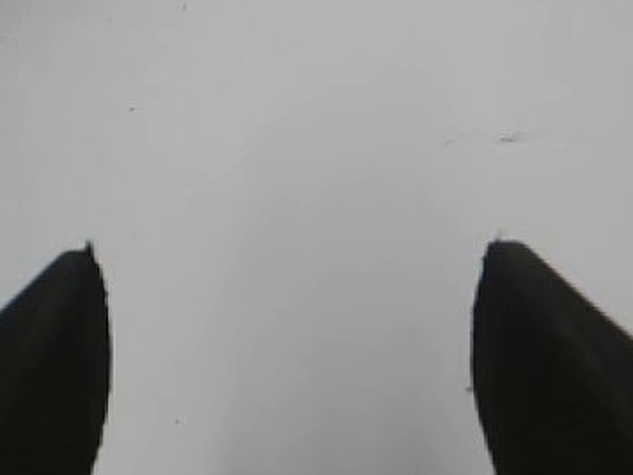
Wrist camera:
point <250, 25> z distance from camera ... 40.5 cm
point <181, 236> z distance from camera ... 35.5 cm
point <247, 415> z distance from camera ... 32.6 cm
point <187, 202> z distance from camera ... 36.2 cm
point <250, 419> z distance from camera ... 32.6 cm
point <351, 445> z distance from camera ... 32.4 cm
